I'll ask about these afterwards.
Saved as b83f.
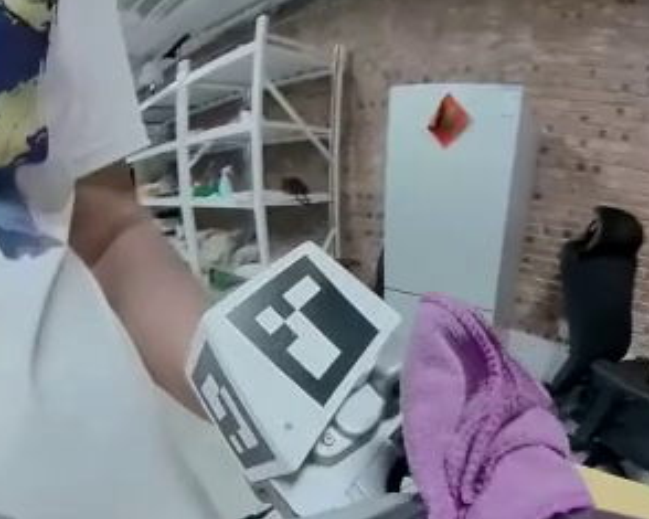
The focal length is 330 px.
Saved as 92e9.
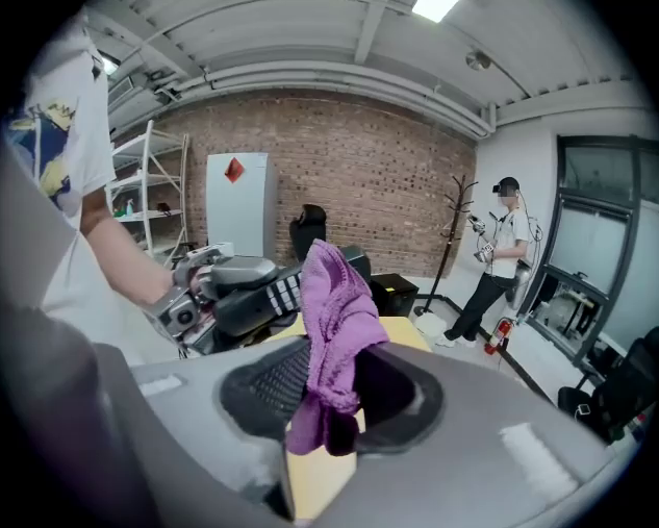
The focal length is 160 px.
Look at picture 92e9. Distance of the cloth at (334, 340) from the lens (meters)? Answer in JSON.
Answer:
{"estimate_m": 0.09}
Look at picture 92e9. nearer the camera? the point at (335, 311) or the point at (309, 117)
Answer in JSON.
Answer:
{"estimate": "point at (335, 311)"}
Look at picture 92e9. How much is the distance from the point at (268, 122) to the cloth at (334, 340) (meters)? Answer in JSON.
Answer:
{"estimate_m": 2.18}
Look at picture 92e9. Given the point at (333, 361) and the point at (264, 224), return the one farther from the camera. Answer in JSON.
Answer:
{"estimate": "point at (264, 224)"}
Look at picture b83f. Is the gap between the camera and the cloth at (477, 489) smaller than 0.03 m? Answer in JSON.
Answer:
{"estimate": false}
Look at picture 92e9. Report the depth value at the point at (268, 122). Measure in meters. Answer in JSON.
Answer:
{"estimate_m": 1.35}
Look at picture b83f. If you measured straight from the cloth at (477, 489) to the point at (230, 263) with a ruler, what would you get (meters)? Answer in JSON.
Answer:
{"estimate_m": 2.87}
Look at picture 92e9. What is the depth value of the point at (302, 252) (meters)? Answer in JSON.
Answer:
{"estimate_m": 1.30}
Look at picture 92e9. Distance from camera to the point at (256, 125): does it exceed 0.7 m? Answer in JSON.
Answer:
{"estimate": true}
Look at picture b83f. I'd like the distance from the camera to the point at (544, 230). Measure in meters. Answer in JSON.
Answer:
{"estimate_m": 1.48}
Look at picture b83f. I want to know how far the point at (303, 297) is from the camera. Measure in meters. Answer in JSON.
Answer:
{"estimate_m": 0.13}
